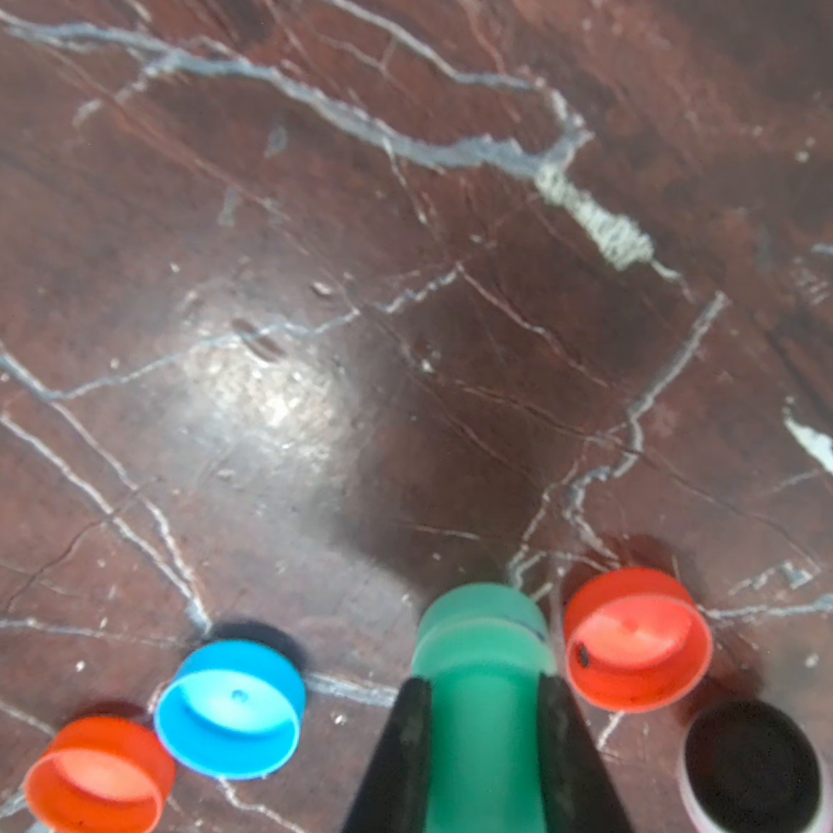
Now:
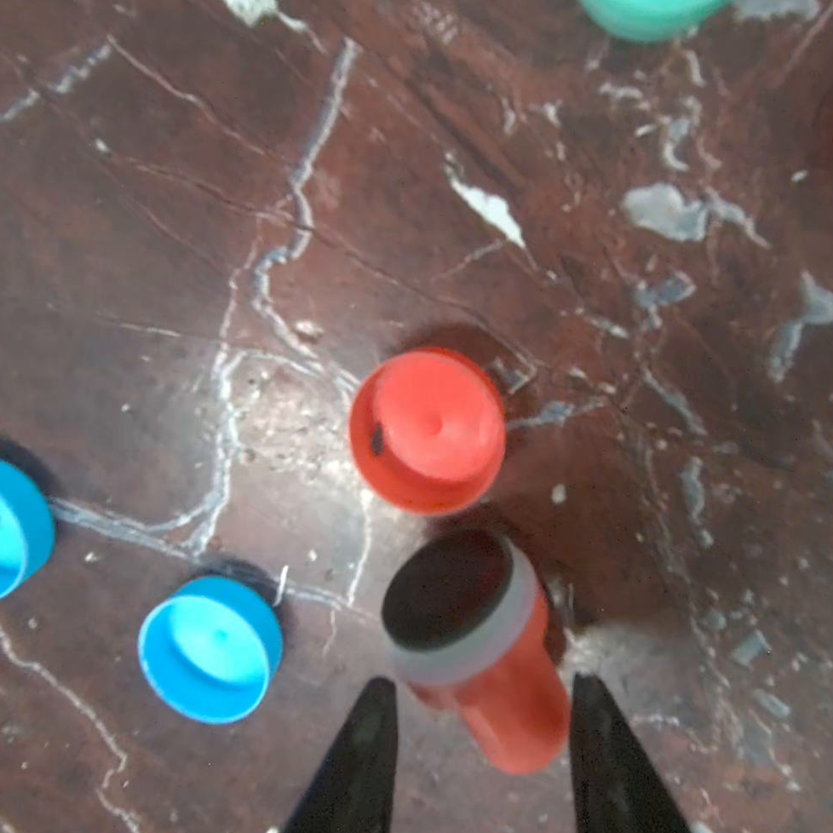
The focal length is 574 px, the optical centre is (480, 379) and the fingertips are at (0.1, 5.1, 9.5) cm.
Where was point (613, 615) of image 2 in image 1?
[830, 743]
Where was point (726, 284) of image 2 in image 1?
out of view
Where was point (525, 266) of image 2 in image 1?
out of view
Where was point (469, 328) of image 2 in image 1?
[769, 538]
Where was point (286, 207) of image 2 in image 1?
[618, 433]
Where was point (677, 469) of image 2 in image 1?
out of view
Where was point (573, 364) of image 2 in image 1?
out of view
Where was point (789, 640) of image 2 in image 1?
out of view
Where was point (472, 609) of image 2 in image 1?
[799, 805]
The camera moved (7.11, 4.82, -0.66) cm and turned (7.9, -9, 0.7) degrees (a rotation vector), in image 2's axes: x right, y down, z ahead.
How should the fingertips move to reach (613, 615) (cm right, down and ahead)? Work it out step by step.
Match in image 1: (830, 743)
Lens distortion: small
With the camera's turn undone = (830, 743) rotated by (-7.9, 9, -0.7) degrees = (1028, 920)
Disparity in x = 1028 - 613 = 415 px
Pixels from centre = 1028 - 480 = 548 px
Depth = (focal length * move right - pixels from centre * move ahead) / disparity = (574 * 7.11 - 548 * (-0.66)) / 415 = (4081.14 - (-361.68)) / 415 = 4442.82 / 415 = 10.7 cm
Right of the camera: about 2.5 cm
Down from the camera: about 4.1 cm
Offset = (right, down, depth) - fingertips = (2.5, 4.1, 10.7) - (0.1, 5.1, 9.5) = (2.4, -1.0, 1.2) cm
Between the fingers? no
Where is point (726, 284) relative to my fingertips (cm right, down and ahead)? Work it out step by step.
Match in image 1: out of view, so can't triangulate
Depth: about 9.1 cm
Right of the camera = (x - centre x) * depth / focal length = (726 - 480) * 9.1 / 574 = 3.9 cm
Down from the camera = (y - centre y) * depth / focal length = (284 - 379) * 9.1 / 574 = -1.5 cm
Offset = (right, down, depth) - fingertips = (3.9, -1.5, 9.1) - (0.1, 5.1, 9.5) = (3.8, -6.6, -0.4) cm
Between the fingers? no
